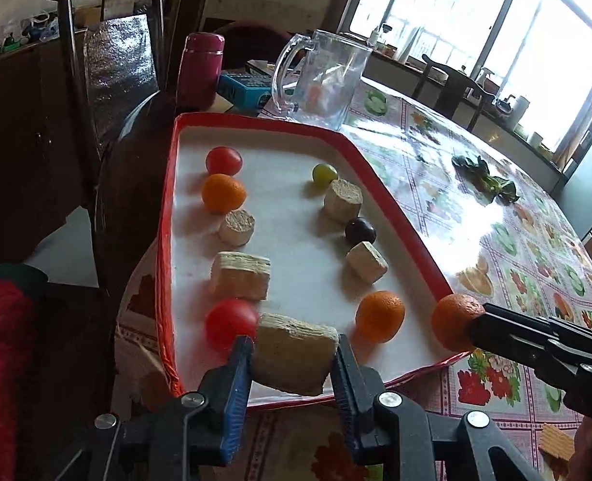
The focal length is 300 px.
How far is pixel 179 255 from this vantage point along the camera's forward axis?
0.645 feet

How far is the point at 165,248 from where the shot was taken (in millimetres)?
169

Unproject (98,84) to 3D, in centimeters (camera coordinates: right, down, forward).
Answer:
(-41.2, -34.3, 46.4)

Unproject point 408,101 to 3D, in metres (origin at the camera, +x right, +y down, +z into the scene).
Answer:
(0.251, -0.315, 0.580)

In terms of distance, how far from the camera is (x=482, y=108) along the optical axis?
1.352 m

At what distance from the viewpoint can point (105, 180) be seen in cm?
27.7

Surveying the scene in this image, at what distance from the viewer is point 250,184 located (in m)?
0.278

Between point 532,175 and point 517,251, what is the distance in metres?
1.708

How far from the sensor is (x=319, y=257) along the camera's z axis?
235 millimetres

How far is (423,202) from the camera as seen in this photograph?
1.214 feet

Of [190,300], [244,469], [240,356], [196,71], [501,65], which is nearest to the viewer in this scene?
[240,356]

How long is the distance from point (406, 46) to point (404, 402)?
190.1 cm

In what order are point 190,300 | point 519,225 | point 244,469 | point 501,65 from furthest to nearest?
point 501,65, point 519,225, point 190,300, point 244,469

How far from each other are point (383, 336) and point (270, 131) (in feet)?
0.875

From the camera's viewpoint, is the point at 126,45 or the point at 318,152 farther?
the point at 126,45

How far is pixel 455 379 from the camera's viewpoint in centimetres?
18.8

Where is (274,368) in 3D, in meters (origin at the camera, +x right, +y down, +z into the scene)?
(-0.008, 0.047, 0.103)

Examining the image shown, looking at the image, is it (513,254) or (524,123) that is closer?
(513,254)

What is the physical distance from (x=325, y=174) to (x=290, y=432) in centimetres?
23.3

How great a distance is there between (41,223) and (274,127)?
112.1 cm

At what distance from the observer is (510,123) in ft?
4.615

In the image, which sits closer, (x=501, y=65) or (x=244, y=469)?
(x=244, y=469)

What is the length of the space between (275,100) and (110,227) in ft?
0.815
